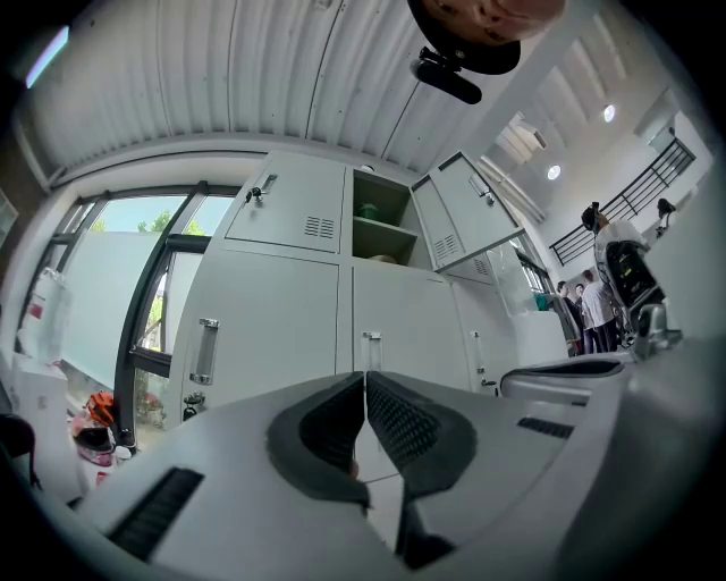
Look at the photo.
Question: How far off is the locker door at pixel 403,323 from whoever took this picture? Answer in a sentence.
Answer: Relative to the camera, the locker door at pixel 403,323 sits at a depth of 35.3cm.

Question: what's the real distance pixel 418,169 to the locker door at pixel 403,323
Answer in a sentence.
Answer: A straight line from pixel 418,169 to the locker door at pixel 403,323 would be 178.3cm long.

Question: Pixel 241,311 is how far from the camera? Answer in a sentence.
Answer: Pixel 241,311 is at a depth of 26.0cm.

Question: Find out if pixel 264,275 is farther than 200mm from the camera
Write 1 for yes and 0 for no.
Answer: 1

